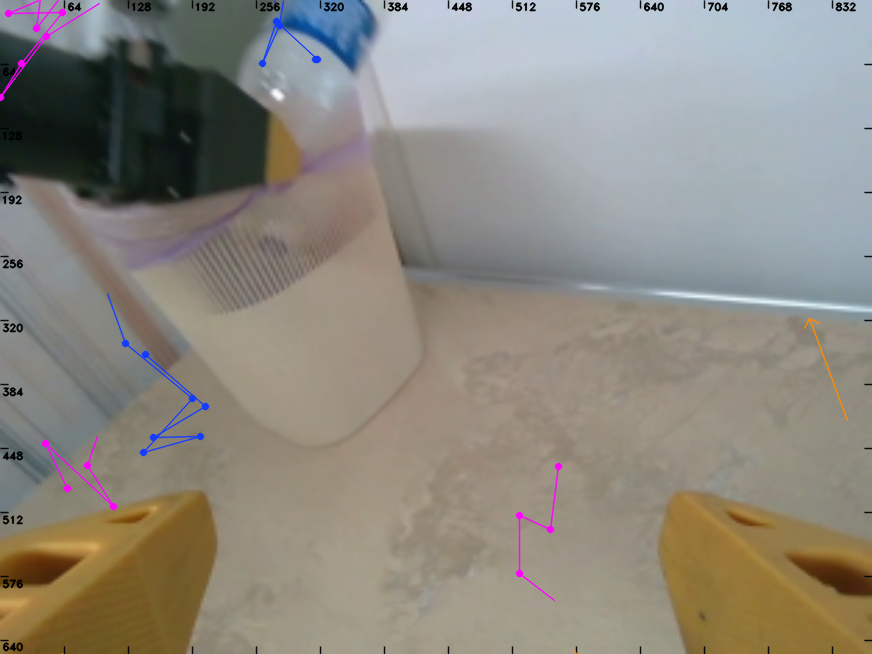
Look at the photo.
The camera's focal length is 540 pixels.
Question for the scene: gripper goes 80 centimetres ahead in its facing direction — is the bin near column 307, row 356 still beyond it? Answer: no
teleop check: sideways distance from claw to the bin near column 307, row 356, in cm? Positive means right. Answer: -12.4
